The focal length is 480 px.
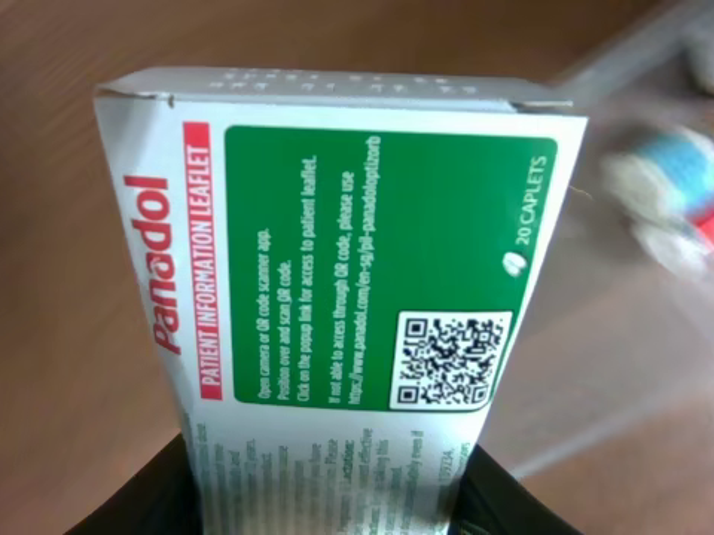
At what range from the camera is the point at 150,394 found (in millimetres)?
317

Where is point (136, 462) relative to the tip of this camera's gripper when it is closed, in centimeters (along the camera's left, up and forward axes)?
(14.7, -10.2, 23.0)

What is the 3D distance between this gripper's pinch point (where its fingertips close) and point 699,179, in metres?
0.25

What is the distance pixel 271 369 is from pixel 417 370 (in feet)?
0.06

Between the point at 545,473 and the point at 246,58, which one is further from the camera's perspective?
the point at 545,473

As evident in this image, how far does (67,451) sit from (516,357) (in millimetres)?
312

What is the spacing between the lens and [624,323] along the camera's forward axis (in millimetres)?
307

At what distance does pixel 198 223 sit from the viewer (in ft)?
0.17

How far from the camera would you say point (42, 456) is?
1.066 feet

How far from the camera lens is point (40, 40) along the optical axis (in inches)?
11.15

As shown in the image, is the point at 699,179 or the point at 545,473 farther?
the point at 545,473

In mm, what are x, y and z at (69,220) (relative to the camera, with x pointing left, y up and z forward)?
(186, 30, 300)

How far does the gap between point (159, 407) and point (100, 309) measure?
0.08m

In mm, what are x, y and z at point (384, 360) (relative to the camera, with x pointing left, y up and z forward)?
(-3, -11, 60)

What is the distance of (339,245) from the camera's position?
53mm

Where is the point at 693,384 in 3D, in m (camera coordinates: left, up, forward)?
(-0.209, -0.073, 0.312)

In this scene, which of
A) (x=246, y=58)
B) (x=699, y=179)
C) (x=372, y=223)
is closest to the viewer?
(x=372, y=223)

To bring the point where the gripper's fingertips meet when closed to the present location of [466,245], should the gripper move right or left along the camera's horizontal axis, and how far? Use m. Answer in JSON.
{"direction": "right", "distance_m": 0.019}

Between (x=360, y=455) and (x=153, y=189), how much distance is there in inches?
1.75

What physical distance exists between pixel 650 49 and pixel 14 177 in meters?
0.39

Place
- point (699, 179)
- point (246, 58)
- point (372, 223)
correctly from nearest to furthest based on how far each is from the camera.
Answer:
point (372, 223), point (699, 179), point (246, 58)

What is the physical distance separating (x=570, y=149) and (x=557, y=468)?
12.88 inches

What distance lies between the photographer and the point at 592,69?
0.932ft

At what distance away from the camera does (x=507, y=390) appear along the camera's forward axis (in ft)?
1.03

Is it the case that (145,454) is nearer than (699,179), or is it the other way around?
(699,179)

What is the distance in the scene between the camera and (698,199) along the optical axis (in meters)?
0.25

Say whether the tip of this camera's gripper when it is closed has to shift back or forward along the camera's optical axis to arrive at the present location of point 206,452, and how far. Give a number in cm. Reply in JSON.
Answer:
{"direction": "back", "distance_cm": 2.7}
